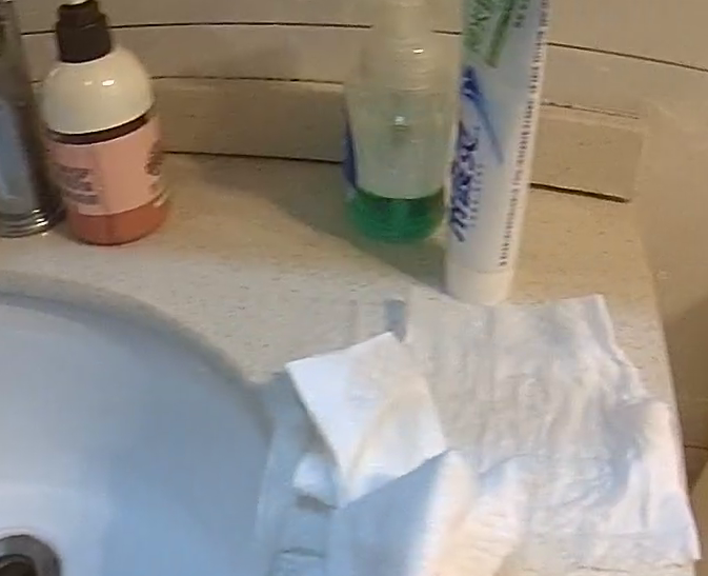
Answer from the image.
(1) Range to the toothpaste tube? No need to be exact. Spell it out. Not visible? Then just say not visible.
Solution: Thirty centimetres.
(2) When you look at this picture and think about how far things are from the camera, which would you say is nearer, the surface at (667, 414) or the surface at (90, 340)?
Solution: The surface at (667, 414).
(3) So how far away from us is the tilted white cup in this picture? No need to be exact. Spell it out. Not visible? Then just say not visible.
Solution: not visible
(4) Do you see a crumpled white tissue anywhere?
Solution: Yes.
